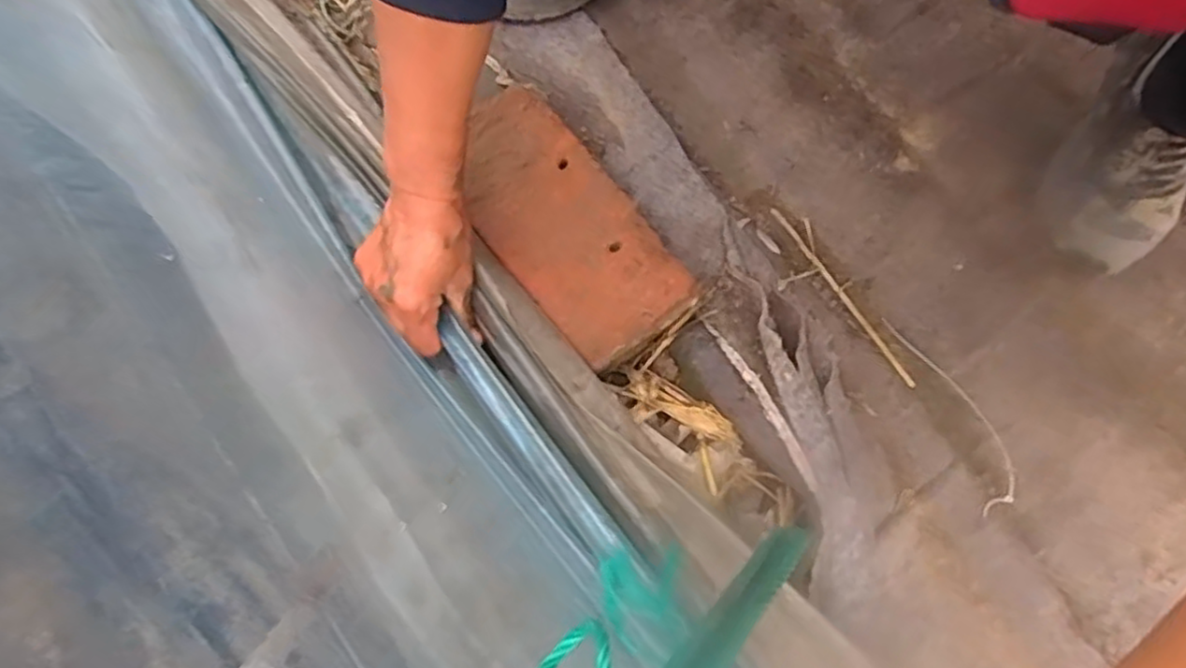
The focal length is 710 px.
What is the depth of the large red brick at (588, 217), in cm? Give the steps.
Edge pixels: (473, 109), (664, 329)
Physical span ≈ 23.2 cm
Apparent span = √((664 - 473)² + (329 - 109)²) = 291 px
Distance = focal length · physical span / apparent span = 710 · 23.2 / 291 = 56.6 cm
